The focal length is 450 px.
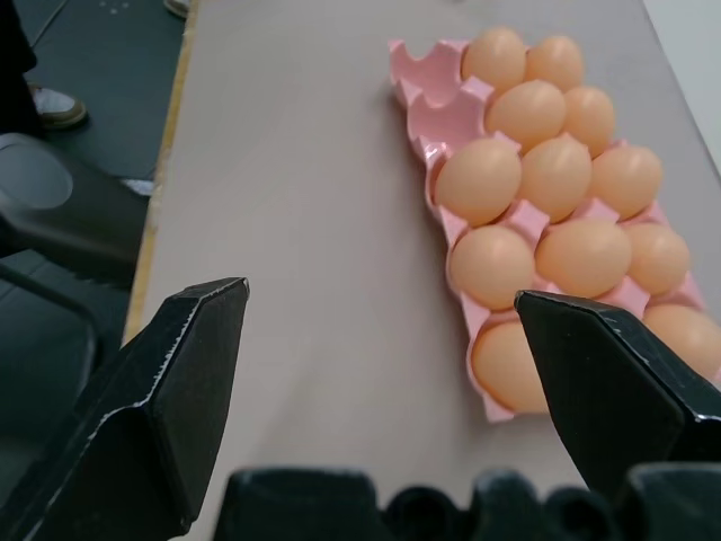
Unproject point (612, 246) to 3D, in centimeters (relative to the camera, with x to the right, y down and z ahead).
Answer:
(12.4, -1.1, 21.2)

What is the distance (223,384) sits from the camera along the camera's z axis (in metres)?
0.084

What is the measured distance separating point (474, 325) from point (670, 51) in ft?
1.271

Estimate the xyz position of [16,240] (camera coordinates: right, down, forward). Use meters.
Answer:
(-0.282, -0.024, 0.367)

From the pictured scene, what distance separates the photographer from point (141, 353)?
63 millimetres

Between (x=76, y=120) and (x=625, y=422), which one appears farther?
(x=76, y=120)

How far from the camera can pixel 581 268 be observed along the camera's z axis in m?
0.216

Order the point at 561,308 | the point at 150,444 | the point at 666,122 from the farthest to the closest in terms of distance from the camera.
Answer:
the point at 666,122 > the point at 561,308 > the point at 150,444

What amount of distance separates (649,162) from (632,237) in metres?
0.045

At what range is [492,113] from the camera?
10.36 inches

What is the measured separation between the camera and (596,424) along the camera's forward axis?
2.90 inches

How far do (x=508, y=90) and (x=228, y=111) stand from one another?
0.178m

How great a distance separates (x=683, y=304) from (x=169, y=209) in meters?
0.275

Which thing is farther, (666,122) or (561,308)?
(666,122)

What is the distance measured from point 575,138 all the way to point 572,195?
0.051 m

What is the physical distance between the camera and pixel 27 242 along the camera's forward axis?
36.9 cm

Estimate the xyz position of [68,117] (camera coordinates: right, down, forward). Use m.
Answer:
(-0.763, -0.405, 1.173)

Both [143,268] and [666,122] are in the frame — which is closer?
[143,268]

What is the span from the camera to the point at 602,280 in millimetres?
216

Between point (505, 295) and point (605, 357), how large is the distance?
0.139 meters

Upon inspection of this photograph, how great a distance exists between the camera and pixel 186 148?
25.5cm

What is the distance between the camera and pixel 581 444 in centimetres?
7.8

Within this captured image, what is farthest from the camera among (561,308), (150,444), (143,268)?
(143,268)
